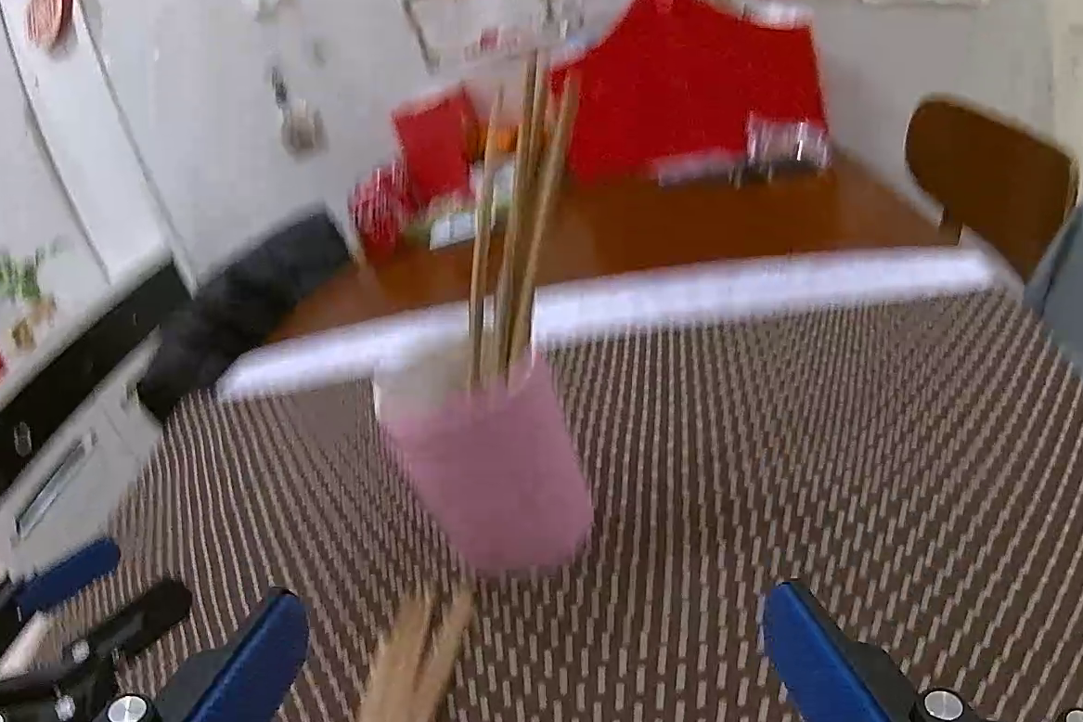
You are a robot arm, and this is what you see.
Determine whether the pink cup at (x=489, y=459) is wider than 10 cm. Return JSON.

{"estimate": false}

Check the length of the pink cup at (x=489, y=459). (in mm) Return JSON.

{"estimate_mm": 118}

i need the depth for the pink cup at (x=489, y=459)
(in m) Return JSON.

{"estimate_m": 0.244}

